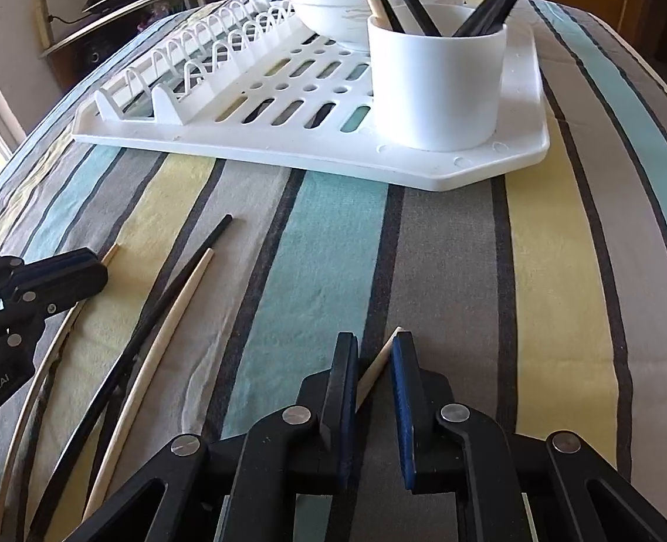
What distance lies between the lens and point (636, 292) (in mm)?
122

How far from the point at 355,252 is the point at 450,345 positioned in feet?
0.184

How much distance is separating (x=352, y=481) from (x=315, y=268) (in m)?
0.086

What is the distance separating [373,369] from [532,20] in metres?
0.424

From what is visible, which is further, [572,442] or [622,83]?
[622,83]

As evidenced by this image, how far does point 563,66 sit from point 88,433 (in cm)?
41.3

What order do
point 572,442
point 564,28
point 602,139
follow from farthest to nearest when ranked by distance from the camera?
point 564,28 → point 602,139 → point 572,442

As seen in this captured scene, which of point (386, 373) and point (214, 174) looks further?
point (214, 174)

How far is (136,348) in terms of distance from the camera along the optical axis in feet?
0.470

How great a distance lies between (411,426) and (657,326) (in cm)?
13.1

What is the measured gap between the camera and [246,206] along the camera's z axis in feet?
0.587

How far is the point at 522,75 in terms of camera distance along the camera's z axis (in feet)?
0.639

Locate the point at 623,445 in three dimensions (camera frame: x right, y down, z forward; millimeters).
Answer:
(107, 69, 91)

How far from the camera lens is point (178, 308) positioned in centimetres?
14.8

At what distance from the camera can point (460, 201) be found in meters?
0.162

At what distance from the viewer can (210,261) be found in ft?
0.533

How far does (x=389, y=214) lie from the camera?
0.163 meters

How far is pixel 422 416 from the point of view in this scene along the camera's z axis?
0.253 feet

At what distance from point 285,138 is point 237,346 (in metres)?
0.115

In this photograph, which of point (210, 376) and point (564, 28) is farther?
point (564, 28)

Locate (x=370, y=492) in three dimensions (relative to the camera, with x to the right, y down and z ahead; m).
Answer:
(0.010, 0.074, 0.103)

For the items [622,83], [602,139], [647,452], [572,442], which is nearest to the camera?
[572,442]

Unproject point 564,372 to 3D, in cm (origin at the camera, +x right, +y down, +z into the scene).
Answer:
(8.6, 4.0, 11.3)
